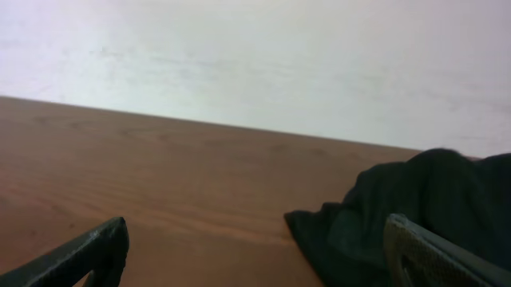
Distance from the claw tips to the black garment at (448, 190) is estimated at 0.347 metres.
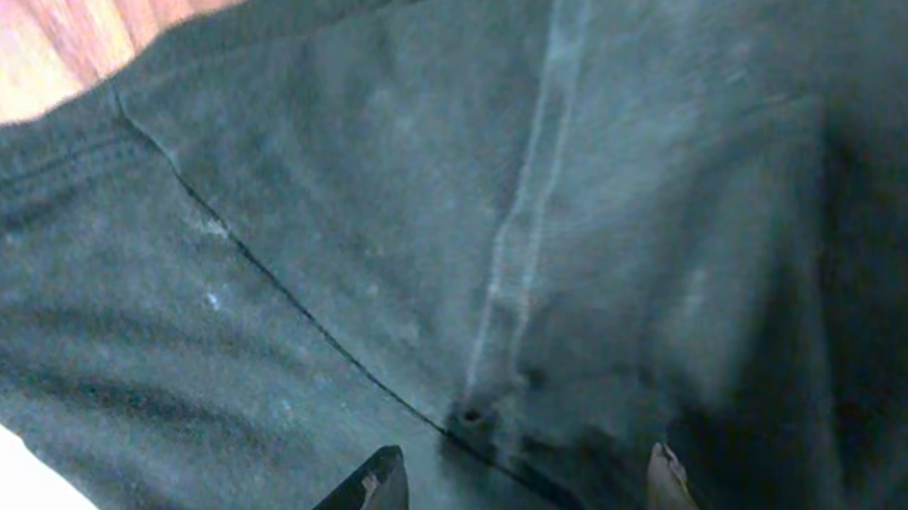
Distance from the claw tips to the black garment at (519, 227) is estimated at 0.052 metres.
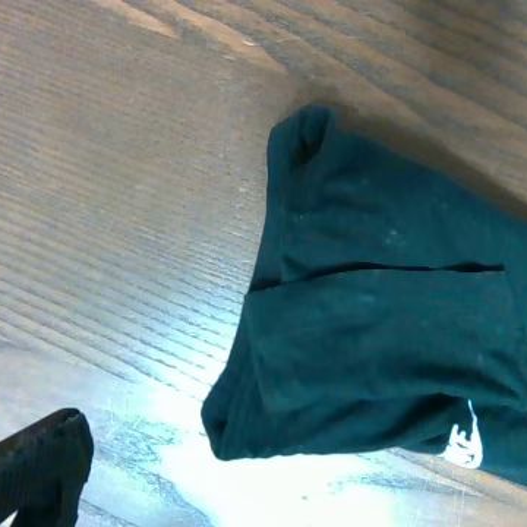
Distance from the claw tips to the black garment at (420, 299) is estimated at 0.164 metres.
